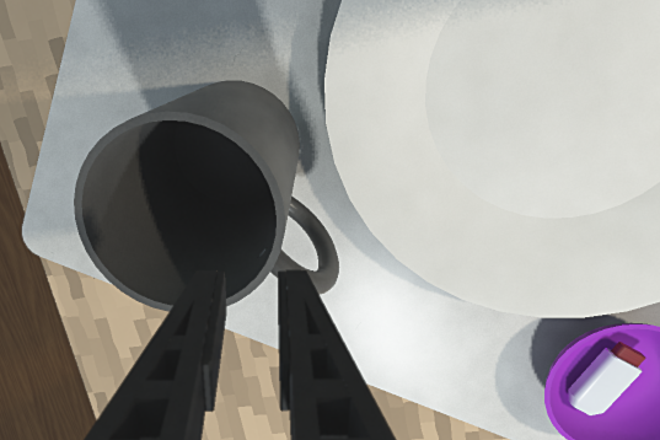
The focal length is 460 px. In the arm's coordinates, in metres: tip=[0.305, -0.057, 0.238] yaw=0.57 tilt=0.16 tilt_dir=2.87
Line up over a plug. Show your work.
Plug: at (606, 379)
Spot straight below the gripper: (293, 139)
Gap right in the picture ≈ 0.187 m
Gap up in the picture ≈ -0.139 m
Picture right, in the arm's axes = (cos(yaw), sin(yaw)) = (cos(0.57), sin(0.57)) = (0.842, 0.540)
Picture up, in the arm's axes = (-sin(yaw), cos(yaw)) = (-0.540, 0.842)
Move = gap right × picture right + gap up × picture up = 0.187 × (0.842, 0.540) + (-0.139) × (-0.540, 0.842) = (0.233, -0.016) m
Goal = tip + move = (0.305, -0.057) + (0.233, -0.016) = (0.538, -0.073) m
Distance to move = √(0.233² + (-0.016)²) = 0.234 m
Lined up already (within 0.02 m)? 0.234 ≥ 0.02, so no
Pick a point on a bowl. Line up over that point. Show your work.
Bowl: at (632, 409)
Spot straight below the gripper: (293, 139)
Gap right in the picture ≈ 0.213 m
Gap up in the picture ≈ -0.168 m
Picture right, in the arm's axes = (cos(yaw), sin(yaw)) = (cos(0.57), sin(0.57)) = (0.842, 0.540)
Picture up, in the arm's axes = (-sin(yaw), cos(yaw)) = (-0.540, 0.842)
Move = gap right × picture right + gap up × picture up = 0.213 × (0.842, 0.540) + (-0.168) × (-0.540, 0.842) = (0.270, -0.026) m
Goal = tip + move = (0.305, -0.057) + (0.270, -0.026) = (0.575, -0.083) m
Distance to move = √(0.270² + (-0.026)²) = 0.271 m
Lined up already (within 0.02 m)? 0.271 ≥ 0.02, so no
